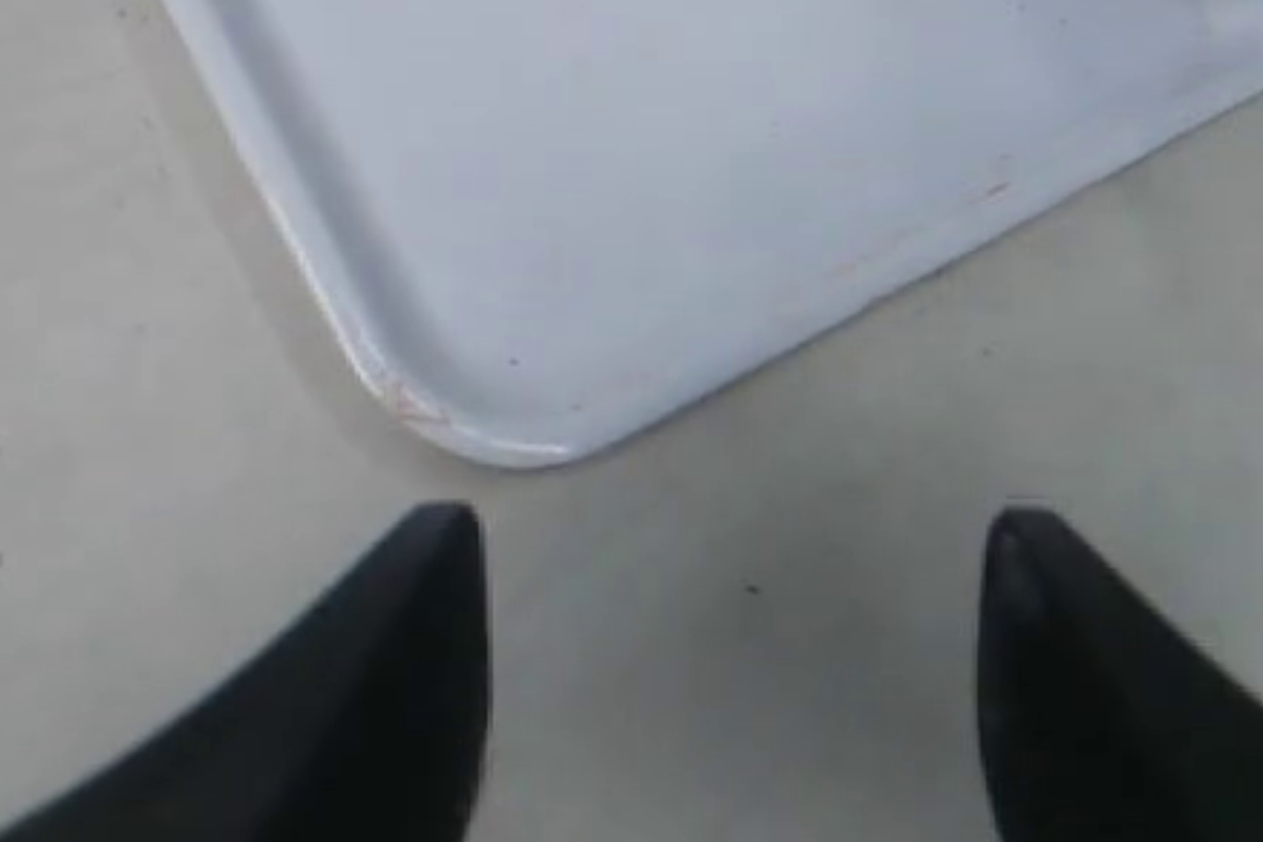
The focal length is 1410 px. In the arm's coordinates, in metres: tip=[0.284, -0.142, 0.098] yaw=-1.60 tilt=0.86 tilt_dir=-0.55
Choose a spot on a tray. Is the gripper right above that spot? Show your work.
Tray: at (609, 82)
Going straight down, the gripper lands at: (366, 670)
Offset right in the image ≈ 0.035 m
Offset up in the image ≈ 0.103 m
Image right, in the arm's axes = (cos(yaw), sin(yaw)) = (cos(-1.60), sin(-1.60)) = (-0.029, -1.000)
Image up, in the arm's axes = (-sin(yaw), cos(yaw)) = (1.000, -0.029)
Move = offset right × image right + offset up × image up = 0.035 × (-0.029, -1.000) + 0.103 × (1.000, -0.029) = (0.102, -0.038) m
New position = tip + move = (0.284, -0.142) + (0.102, -0.038) = (0.386, -0.180) m
Length of the move = √(0.102² + (-0.038)²) = 0.109 m
Lined up (within 0.02 m)? 0.109 ≥ 0.02, so no
